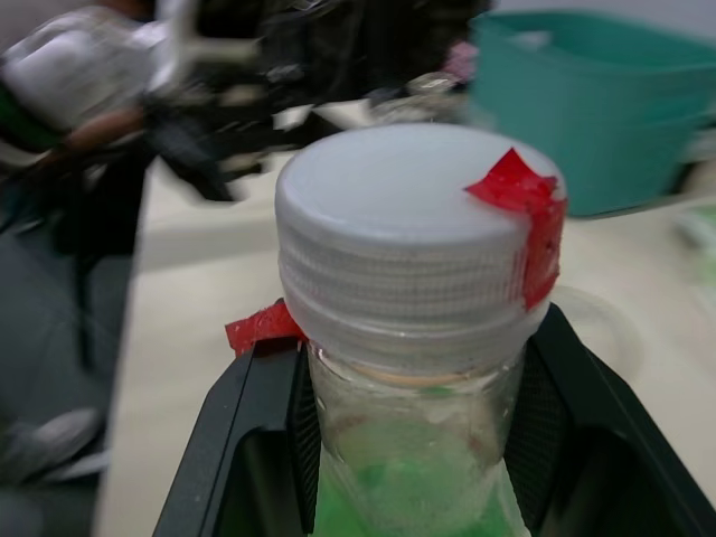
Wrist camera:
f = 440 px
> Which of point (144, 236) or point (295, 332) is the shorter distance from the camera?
point (295, 332)
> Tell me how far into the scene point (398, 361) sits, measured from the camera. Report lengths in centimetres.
5.7
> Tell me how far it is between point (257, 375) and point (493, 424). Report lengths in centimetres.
3.7
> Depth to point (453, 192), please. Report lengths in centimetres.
5.8
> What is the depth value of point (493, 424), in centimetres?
6.9
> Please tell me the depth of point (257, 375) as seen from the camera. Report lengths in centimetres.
6.6
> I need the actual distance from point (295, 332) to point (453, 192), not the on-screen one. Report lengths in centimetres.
3.4
